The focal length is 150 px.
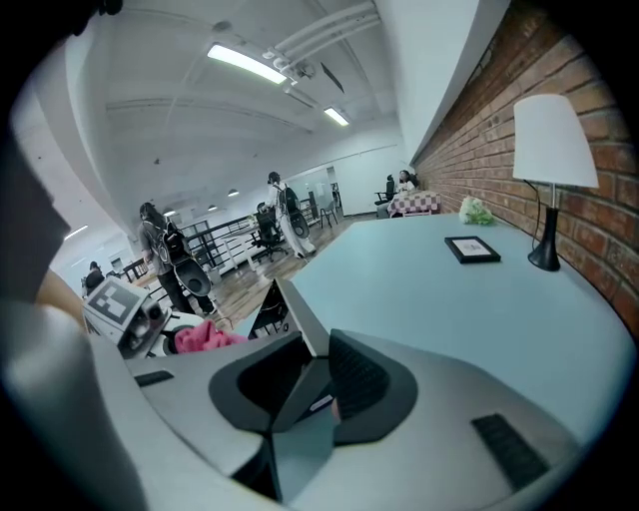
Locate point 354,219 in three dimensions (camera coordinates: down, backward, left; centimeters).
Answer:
(-110.5, -457.5, -111.9)

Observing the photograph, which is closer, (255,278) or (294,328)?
(294,328)

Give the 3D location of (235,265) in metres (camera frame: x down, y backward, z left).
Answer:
(0.271, -3.178, 1.932)

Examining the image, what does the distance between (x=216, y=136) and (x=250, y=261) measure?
327.5 cm

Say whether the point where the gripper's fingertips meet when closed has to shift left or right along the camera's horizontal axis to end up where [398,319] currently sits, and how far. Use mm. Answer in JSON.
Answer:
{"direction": "right", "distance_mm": 136}

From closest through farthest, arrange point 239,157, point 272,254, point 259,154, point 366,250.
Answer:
point 366,250 < point 272,254 < point 239,157 < point 259,154

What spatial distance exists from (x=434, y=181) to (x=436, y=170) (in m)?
0.24

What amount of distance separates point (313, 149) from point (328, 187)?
141.1 cm

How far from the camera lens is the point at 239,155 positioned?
397.6 centimetres

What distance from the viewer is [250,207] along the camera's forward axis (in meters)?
5.03

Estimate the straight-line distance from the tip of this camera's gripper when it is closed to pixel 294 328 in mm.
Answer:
29

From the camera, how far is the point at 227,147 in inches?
132.81

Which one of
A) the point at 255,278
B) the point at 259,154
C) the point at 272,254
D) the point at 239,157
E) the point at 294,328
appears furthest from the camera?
the point at 259,154

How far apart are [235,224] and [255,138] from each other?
8.575 feet

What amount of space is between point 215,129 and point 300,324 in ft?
14.47

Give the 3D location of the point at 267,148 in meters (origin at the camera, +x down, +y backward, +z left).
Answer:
(-3.637, -4.367, 1.789)

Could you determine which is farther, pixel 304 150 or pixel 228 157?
pixel 304 150

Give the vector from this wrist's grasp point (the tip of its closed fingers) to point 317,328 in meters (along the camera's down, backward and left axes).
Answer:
(0.015, -0.021, -0.005)

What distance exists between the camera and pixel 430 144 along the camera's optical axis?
1337 mm

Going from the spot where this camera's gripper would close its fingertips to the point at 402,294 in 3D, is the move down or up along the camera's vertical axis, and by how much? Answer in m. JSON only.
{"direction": "down", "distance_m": 0.026}

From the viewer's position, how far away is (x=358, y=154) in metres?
3.95

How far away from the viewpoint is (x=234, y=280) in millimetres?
2622

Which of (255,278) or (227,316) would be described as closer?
(227,316)

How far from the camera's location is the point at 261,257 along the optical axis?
3436 millimetres

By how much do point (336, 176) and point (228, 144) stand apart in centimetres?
344.2

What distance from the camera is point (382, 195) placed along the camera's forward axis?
4126 millimetres

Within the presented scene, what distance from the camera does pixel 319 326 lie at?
13.2cm
